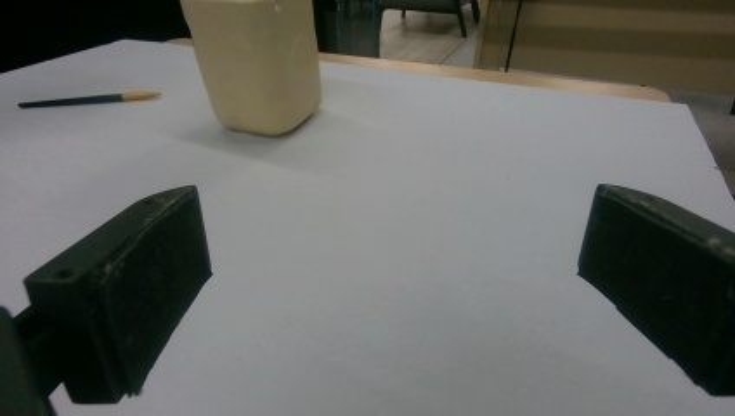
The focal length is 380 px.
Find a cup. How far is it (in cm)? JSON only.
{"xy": [260, 59], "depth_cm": 28.9}
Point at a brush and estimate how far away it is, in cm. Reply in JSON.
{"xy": [85, 99], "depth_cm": 41.4}
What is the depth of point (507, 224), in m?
0.231
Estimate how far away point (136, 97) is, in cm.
41.7
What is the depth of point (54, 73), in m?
0.508
